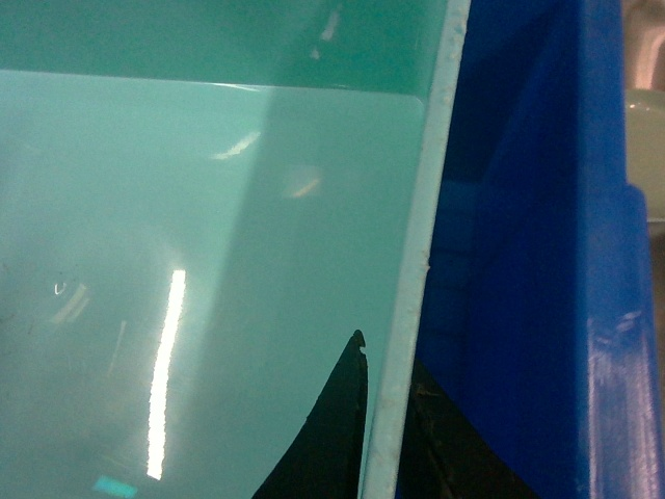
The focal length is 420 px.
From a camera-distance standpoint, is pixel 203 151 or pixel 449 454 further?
pixel 203 151

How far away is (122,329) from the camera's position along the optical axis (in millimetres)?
170

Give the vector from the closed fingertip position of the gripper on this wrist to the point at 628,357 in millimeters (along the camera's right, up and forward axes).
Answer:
(70, -4, 11)

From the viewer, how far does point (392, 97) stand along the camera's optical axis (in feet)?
0.58

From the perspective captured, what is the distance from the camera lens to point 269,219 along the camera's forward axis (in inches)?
6.71

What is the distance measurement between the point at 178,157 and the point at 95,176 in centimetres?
4.1

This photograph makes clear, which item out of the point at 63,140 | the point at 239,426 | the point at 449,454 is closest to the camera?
the point at 449,454

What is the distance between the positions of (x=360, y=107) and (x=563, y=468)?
0.14 m

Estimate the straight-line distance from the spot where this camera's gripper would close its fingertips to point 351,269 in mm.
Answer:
63

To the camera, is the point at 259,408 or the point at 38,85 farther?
the point at 38,85

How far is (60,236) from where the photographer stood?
0.18 m

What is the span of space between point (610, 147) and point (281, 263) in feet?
0.41

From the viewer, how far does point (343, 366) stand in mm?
86

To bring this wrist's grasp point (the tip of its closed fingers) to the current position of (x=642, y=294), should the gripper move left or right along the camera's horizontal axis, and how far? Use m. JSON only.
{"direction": "right", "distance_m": 0.078}

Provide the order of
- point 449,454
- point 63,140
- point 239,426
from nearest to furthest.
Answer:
point 449,454 → point 239,426 → point 63,140

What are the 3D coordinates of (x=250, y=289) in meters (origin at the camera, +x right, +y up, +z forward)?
(-0.034, -0.012, 0.165)

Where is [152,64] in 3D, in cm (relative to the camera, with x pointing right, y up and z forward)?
(-8.4, 8.8, 18.9)

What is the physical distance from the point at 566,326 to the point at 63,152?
0.723 feet

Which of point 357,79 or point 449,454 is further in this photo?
point 357,79

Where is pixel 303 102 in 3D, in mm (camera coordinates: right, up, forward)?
(-15, 68, 180)

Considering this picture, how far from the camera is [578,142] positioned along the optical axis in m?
0.14

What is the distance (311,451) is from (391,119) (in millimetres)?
142

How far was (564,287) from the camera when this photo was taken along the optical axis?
0.13m

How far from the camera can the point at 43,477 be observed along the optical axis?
160 millimetres

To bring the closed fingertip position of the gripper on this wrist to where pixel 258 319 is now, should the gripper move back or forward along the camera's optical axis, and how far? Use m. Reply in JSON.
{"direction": "forward", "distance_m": 0.060}

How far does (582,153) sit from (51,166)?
0.731ft

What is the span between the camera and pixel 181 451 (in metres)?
0.15
